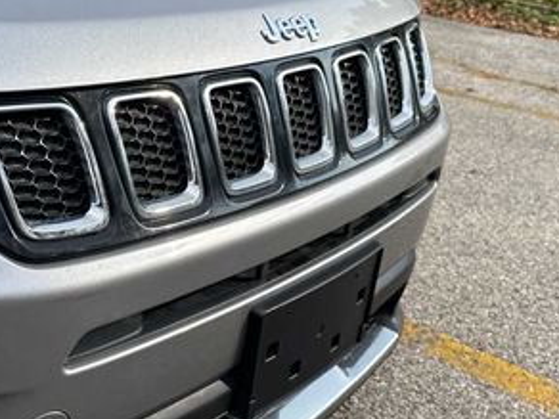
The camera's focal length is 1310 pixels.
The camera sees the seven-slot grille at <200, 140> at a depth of 1.380 metres.
